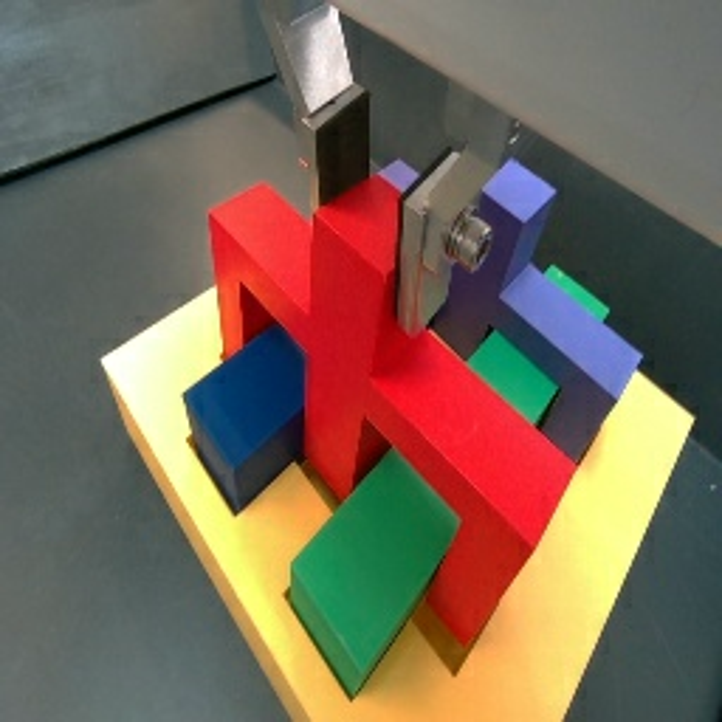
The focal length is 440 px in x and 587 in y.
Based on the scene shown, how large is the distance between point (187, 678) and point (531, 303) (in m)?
0.213

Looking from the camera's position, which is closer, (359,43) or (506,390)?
(506,390)

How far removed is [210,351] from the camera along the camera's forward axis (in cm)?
23.4

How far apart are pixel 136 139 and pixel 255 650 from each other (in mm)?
372

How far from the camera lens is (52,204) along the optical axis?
358mm

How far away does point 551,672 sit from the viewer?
173 mm

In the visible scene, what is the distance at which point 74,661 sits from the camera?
0.204 metres

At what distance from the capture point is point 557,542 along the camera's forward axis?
7.92 inches

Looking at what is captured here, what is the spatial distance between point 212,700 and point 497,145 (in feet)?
0.691

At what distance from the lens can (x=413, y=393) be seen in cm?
14.4

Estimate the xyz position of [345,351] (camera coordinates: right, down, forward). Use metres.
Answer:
(-0.003, -0.002, 0.148)

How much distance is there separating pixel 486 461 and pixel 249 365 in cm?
11.0

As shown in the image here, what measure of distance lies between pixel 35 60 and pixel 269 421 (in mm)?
372

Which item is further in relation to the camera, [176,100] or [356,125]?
[176,100]

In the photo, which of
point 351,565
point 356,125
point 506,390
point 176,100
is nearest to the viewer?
point 356,125

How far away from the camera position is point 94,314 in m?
0.307

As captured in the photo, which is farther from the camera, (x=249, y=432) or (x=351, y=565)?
(x=249, y=432)

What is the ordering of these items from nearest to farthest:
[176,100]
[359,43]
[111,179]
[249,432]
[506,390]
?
[249,432] < [506,390] < [111,179] < [359,43] < [176,100]

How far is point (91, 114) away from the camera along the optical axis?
1.297 feet

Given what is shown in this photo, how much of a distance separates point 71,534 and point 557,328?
26.1 cm

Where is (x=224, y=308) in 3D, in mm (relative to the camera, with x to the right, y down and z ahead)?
(-62, -19, 212)

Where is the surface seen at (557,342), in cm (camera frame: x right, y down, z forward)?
(9.5, -0.6, 20.4)

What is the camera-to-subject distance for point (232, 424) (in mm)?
181
